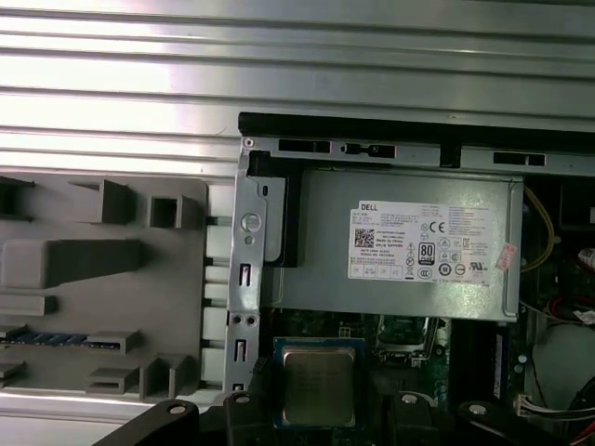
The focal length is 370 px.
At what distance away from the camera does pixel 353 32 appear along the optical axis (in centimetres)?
36.6

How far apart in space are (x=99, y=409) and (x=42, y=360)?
0.072m

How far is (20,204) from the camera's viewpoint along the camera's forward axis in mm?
356

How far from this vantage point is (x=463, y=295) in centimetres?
19.7

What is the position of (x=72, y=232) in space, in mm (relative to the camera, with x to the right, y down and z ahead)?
(-219, 5, 354)

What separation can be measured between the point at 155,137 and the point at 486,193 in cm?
30.3

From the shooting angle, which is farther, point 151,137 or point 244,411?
point 151,137

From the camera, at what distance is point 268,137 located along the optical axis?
191mm

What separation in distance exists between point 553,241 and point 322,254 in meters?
0.187

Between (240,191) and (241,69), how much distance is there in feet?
0.750

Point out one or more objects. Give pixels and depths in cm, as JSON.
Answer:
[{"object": "grey power supply", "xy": [408, 247], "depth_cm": 19.8}, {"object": "cpu", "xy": [317, 385], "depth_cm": 14.8}]

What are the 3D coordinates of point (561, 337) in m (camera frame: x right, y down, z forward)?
(0.250, 0.105, 0.344)

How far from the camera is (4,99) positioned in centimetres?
36.8

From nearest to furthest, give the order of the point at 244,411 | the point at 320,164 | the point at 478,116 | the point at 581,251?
the point at 244,411 → the point at 320,164 → the point at 581,251 → the point at 478,116

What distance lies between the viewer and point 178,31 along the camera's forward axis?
36.8 cm

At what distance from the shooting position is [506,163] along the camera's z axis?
190 mm

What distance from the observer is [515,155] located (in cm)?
19.0

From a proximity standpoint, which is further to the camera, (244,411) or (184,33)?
(184,33)
